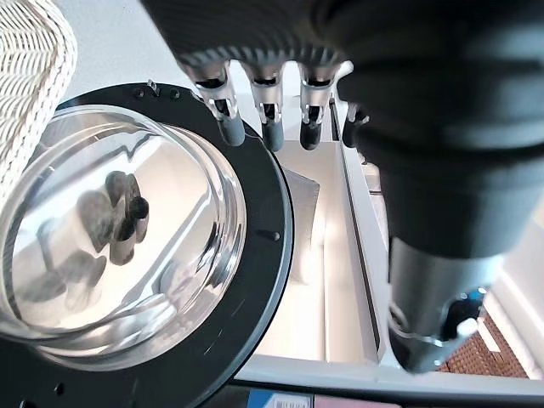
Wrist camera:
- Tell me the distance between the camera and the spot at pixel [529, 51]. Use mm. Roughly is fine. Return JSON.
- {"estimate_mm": 41}
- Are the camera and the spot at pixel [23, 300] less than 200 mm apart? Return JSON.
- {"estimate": false}
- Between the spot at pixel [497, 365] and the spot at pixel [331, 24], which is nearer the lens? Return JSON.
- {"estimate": "spot at pixel [331, 24]"}
